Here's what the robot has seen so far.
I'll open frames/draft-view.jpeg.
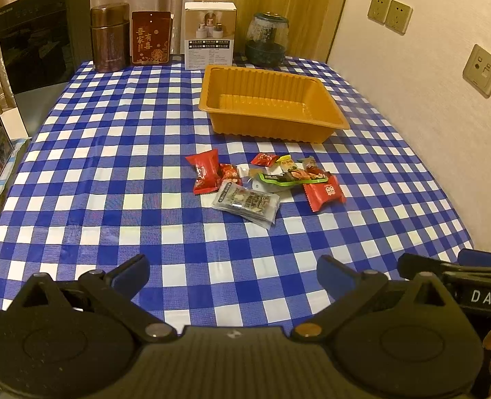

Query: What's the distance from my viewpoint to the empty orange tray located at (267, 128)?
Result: approx. 441 mm
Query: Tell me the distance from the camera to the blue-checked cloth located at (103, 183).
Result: approx. 340 mm
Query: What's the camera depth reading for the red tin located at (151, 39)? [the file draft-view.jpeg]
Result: approx. 556 mm
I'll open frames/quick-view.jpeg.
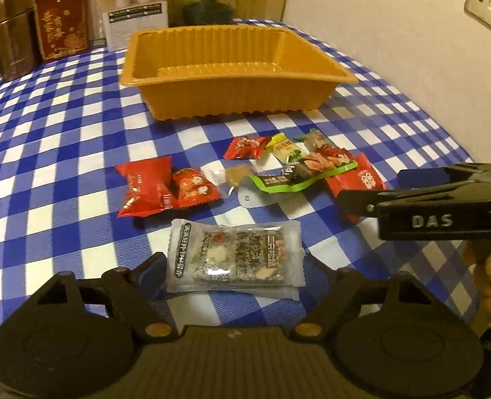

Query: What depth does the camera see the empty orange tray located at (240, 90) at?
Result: approx. 254 mm
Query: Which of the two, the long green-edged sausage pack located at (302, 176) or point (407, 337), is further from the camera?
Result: the long green-edged sausage pack located at (302, 176)
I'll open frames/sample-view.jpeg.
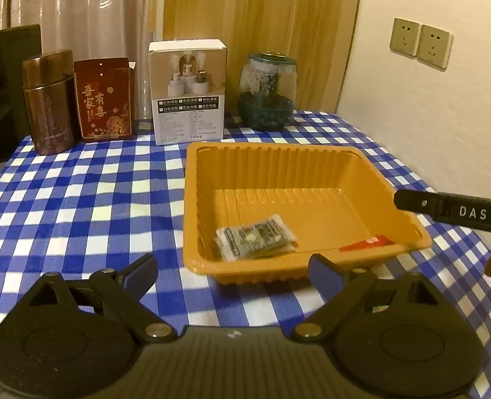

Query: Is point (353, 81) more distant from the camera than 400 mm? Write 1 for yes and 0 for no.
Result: 1
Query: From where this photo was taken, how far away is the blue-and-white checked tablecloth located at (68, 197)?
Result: approx. 310 mm
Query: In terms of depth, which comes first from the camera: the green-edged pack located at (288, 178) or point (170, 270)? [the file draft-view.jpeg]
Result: point (170, 270)
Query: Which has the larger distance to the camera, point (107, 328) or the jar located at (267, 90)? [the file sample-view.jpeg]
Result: the jar located at (267, 90)
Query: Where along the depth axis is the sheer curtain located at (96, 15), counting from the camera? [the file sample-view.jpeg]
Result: approx. 873 mm
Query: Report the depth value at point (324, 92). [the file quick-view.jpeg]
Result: approx. 286 mm
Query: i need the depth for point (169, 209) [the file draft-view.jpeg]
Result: approx. 334 mm
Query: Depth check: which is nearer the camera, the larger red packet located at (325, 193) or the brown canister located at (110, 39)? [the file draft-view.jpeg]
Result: the larger red packet
